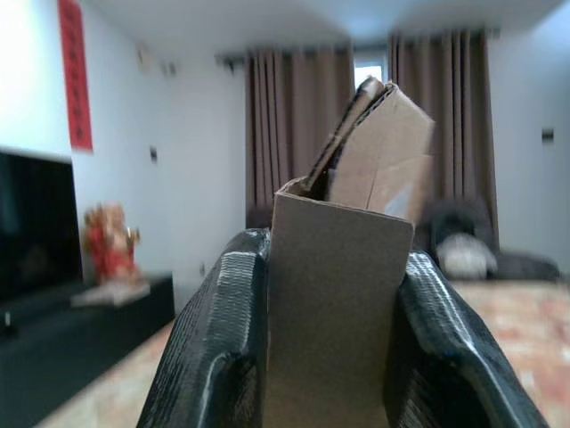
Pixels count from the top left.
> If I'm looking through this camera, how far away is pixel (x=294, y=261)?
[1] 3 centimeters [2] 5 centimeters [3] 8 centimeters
[3] 8 centimeters
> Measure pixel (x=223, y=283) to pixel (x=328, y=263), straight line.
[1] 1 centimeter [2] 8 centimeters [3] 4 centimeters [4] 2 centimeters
[4] 2 centimeters
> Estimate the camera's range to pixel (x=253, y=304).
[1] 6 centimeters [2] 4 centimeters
[1] 6 centimeters
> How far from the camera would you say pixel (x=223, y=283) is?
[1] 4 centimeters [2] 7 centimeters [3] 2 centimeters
[2] 7 centimeters
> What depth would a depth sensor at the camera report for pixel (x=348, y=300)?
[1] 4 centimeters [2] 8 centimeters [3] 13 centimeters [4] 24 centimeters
[2] 8 centimeters
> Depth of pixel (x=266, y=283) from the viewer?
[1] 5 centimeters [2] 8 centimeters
[2] 8 centimeters
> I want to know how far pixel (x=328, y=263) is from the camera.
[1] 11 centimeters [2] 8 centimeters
[2] 8 centimeters
